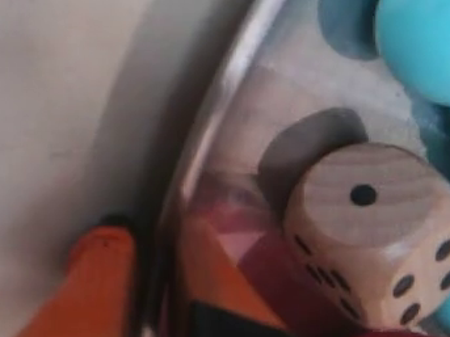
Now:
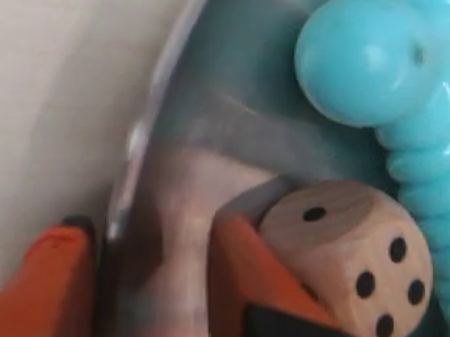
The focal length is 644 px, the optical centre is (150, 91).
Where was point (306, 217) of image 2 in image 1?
moved
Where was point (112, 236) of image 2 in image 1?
on the gripper
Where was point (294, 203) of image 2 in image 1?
moved
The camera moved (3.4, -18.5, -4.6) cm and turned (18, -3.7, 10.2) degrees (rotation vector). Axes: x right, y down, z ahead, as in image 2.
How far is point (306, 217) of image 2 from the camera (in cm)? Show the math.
In image 1: it moved, so can't triangulate
Depth by eye ≈ 14.1 cm
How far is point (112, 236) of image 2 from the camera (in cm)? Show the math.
In image 1: it moves with the camera, so can't triangulate
Depth by eye ≈ 11.9 cm
